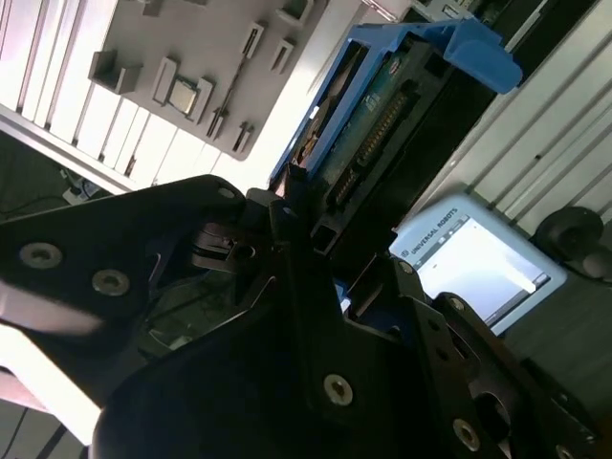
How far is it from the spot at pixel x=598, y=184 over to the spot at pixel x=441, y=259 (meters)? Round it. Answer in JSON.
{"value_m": 0.22}
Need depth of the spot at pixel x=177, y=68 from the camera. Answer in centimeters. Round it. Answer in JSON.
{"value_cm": 45}
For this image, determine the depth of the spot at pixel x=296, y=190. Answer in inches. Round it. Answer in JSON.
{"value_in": 6}
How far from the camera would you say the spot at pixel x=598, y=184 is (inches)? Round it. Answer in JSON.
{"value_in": 19}
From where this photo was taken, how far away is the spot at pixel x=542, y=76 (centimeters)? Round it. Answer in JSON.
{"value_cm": 43}
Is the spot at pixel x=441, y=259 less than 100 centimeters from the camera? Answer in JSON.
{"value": true}
